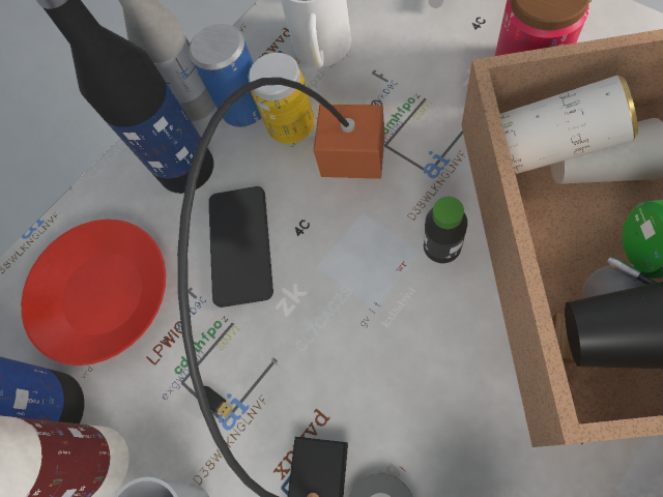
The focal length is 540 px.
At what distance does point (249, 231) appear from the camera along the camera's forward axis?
0.649m

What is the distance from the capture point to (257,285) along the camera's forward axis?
2.043 feet

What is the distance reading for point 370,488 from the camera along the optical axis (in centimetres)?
52.0

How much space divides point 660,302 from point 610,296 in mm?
37

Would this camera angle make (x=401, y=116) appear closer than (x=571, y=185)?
No

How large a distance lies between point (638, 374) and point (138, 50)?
1.935ft

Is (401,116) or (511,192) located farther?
(401,116)

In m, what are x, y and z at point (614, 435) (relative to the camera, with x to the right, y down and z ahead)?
(0.221, 0.146, 0.419)

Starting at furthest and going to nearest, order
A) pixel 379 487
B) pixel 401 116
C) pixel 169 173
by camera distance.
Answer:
pixel 401 116 → pixel 169 173 → pixel 379 487

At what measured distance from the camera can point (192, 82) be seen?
66.9 centimetres

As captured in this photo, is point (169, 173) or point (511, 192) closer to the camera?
point (511, 192)

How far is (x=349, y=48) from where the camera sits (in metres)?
0.738

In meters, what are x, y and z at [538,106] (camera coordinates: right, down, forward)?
(0.208, -0.143, 0.541)

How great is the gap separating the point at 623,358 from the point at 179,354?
0.448 m

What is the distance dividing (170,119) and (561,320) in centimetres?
46.1

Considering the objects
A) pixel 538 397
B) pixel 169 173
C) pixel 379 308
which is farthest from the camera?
pixel 169 173

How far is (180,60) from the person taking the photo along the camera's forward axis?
634 millimetres

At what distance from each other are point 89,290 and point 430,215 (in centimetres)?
41.6

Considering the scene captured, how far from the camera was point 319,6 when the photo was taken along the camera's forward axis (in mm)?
639

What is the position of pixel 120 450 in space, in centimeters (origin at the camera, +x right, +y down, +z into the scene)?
(-22.1, 21.3, 56.5)

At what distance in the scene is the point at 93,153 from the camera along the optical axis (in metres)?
1.903

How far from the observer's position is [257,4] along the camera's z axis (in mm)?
791

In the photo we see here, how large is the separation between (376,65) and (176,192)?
31.4cm
